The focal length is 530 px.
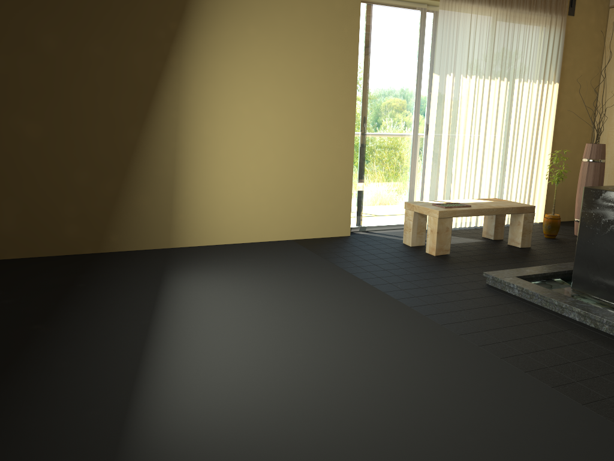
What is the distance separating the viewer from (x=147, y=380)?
2.30 metres

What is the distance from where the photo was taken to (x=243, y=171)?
4764 millimetres

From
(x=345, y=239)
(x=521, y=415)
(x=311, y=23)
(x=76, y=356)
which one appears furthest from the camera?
(x=345, y=239)

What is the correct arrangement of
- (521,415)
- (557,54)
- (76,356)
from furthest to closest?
1. (557,54)
2. (76,356)
3. (521,415)

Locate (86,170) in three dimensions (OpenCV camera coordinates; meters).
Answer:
(-1.76, -0.41, 4.24)

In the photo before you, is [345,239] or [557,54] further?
[557,54]

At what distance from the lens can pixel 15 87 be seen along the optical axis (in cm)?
394

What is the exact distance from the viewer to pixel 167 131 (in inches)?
175

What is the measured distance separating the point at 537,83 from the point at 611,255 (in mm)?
3163

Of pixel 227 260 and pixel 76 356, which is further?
pixel 227 260

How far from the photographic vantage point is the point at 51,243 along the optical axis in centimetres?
423

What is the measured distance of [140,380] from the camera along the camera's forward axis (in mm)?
2309

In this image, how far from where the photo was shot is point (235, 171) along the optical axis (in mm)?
4738

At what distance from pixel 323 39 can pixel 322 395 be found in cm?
354

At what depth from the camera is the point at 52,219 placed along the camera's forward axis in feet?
13.8

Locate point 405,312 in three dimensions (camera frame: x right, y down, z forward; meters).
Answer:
(0.60, 0.55, 3.23)

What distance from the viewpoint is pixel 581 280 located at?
3.57m

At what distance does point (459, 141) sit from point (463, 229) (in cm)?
97

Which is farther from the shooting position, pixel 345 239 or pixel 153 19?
pixel 345 239

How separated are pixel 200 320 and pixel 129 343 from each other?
0.44 m

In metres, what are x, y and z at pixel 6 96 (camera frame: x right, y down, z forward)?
(-2.22, -0.92, 3.92)

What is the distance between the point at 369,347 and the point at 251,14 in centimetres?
312

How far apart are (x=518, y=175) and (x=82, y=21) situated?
4.68m
